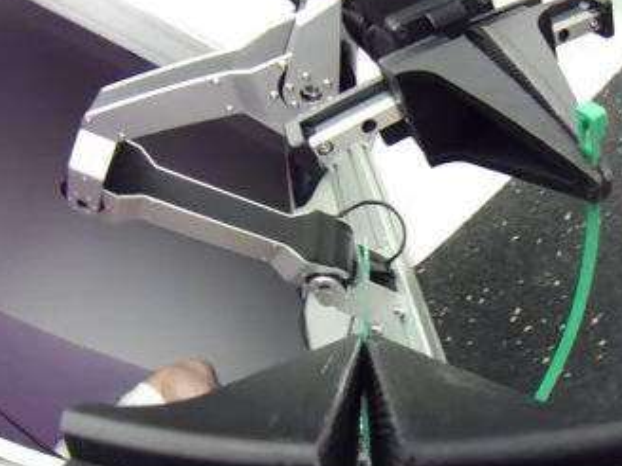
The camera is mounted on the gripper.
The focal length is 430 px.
Operator: camera to the spot at (192, 144) distance pls
Answer in a sentence.
Robot: The range from the camera to the spot at (192, 144) is 1915 millimeters.
Operator: Answer this for the image: the spot at (321, 91) closer to the camera than the spot at (552, 2)?
Robot: no
Operator: Depth of the spot at (93, 362) from the viewer? Answer in a sentence.
Robot: In camera coordinates, the spot at (93, 362) has a depth of 1144 millimeters.
Operator: Estimate the real-world distance between the spot at (131, 46) and the spot at (192, 144). Answer in a sentence.
Robot: The vector from the spot at (131, 46) to the spot at (192, 144) has a length of 1297 millimeters.
Operator: Find the distance between the spot at (255, 391) and the camera. Answer in a sentence.
Robot: From where the picture was taken, the spot at (255, 391) is about 62 millimeters away.
Operator: How much distance lies between the spot at (93, 362) and the spot at (552, 2), point to point? Answer in a sentence.
Robot: The straight-line distance between the spot at (93, 362) and the spot at (552, 2) is 1348 millimeters.
Operator: The spot at (2, 322): how much farther than the spot at (131, 46)? Answer in a sentence.
Robot: Subtracting the depth of the spot at (131, 46) from that of the spot at (2, 322) gives 337 millimeters.
